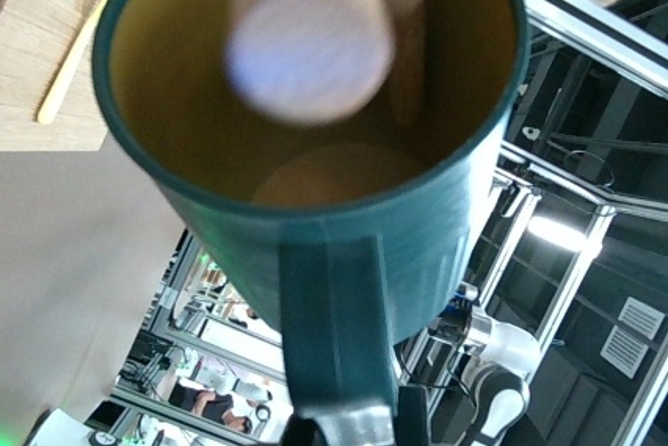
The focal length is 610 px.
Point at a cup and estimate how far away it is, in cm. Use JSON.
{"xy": [344, 225], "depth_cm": 9.3}
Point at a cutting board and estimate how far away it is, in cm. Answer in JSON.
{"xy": [30, 13], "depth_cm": 45.7}
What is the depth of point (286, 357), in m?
0.094
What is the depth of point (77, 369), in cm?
123.1
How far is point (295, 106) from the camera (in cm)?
9.6
